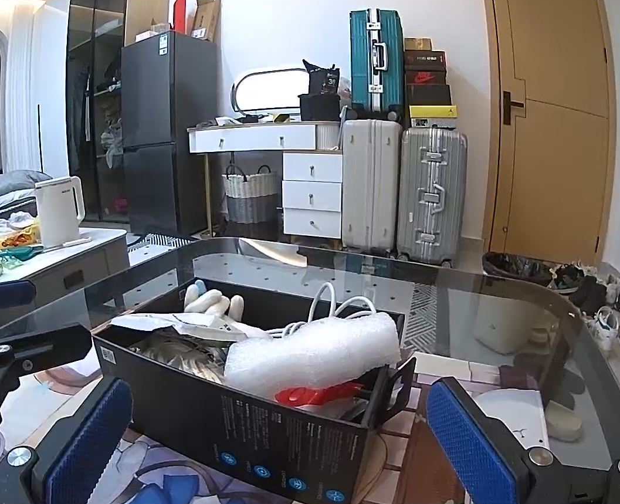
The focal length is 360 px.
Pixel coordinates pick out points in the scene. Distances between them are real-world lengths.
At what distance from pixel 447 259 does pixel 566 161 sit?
1.190m

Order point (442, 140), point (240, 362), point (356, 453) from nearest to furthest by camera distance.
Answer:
point (356, 453)
point (240, 362)
point (442, 140)

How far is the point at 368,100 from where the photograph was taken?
2.147m

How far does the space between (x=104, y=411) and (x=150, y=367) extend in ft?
0.425

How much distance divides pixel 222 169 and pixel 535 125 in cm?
231.3

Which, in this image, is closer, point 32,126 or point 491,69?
point 491,69

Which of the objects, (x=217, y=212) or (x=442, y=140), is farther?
(x=217, y=212)

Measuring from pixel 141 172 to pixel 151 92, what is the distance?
2.115ft

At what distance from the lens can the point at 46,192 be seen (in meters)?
1.023

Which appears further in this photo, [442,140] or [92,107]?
[92,107]

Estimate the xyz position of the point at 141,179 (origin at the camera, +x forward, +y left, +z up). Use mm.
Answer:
(2578, 1307, 589)

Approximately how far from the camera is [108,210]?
112.59 inches

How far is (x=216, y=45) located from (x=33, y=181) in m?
1.745

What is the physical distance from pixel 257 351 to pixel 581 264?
2.714 m

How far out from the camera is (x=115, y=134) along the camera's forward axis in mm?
2612

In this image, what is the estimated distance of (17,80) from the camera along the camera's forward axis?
8.519 ft

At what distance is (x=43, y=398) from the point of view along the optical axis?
0.244 m

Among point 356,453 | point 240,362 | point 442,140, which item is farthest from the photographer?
point 442,140

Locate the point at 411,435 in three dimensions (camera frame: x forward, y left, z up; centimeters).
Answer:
(24.7, -8.2, -14.0)

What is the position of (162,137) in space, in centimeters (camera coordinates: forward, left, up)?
(240.3, 106.6, 86.6)

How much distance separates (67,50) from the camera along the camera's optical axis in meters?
2.493

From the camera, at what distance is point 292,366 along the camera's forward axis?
0.636 feet

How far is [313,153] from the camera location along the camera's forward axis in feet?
7.243
